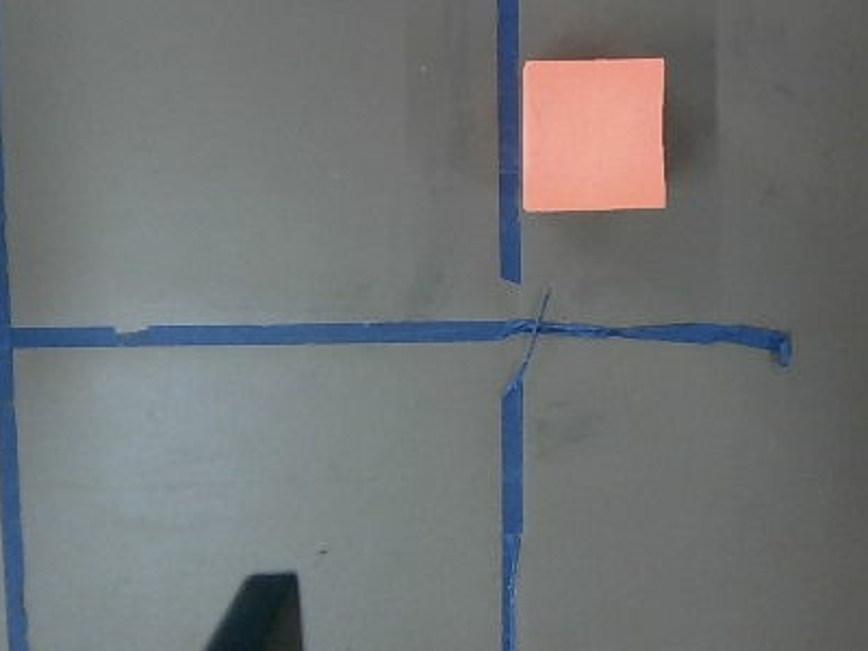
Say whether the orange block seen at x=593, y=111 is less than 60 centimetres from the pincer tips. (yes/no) Yes
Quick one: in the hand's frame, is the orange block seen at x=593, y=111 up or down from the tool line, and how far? Up 7.9 centimetres
